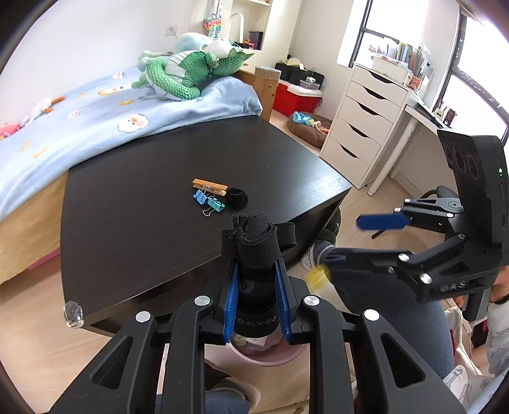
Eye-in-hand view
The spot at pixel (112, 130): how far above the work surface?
Around 38 mm.
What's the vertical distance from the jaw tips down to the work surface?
Around 115 mm.
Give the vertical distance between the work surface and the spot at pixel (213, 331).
Around 154 mm.
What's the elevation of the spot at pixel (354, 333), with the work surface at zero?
Around 164 mm.
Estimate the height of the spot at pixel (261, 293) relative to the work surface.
Around 128 mm.
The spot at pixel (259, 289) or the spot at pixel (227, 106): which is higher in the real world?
The spot at pixel (259, 289).
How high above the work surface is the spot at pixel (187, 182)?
Around 0 mm.
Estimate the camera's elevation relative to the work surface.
Around 236 mm.
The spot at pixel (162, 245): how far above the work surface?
Around 0 mm.
